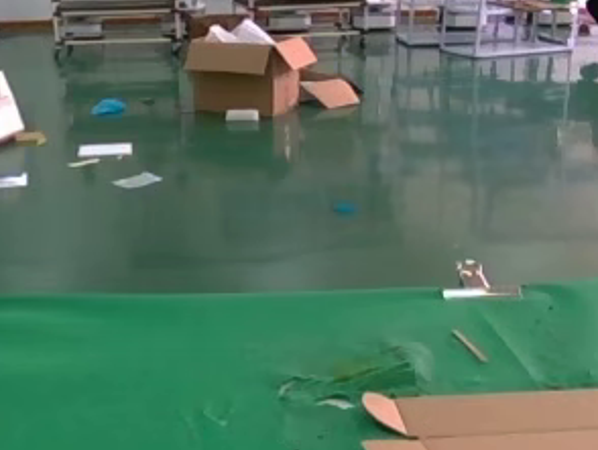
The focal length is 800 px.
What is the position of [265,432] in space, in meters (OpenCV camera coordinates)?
(-0.026, 0.157, 0.609)

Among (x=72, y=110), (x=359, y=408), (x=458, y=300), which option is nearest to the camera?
(x=359, y=408)

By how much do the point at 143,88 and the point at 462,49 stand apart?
2.27 m

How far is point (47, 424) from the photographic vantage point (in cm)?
61.0

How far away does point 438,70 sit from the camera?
5280mm

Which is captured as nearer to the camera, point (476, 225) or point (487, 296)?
point (487, 296)

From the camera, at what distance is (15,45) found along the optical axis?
18.653ft

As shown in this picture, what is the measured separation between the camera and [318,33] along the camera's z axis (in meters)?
5.90

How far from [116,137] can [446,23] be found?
295.8 centimetres

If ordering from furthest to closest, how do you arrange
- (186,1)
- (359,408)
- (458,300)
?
(186,1), (458,300), (359,408)

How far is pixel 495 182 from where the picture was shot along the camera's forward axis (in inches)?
131.79

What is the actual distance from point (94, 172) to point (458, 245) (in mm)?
1602

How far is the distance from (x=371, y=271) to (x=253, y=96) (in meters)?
1.85

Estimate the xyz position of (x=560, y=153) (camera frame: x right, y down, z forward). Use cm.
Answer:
(118.1, -32.6, 373.1)

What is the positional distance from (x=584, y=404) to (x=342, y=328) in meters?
0.23

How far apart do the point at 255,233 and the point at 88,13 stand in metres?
3.26

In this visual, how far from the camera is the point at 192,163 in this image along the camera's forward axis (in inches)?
139.33

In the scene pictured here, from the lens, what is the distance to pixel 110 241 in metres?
2.75

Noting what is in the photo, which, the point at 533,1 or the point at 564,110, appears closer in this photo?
the point at 564,110

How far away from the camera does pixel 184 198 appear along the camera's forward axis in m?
3.15

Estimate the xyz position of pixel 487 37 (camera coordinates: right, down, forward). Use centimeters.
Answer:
(134.6, -135.1, 585.4)

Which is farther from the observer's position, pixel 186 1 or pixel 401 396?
pixel 186 1

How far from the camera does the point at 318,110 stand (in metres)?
4.36
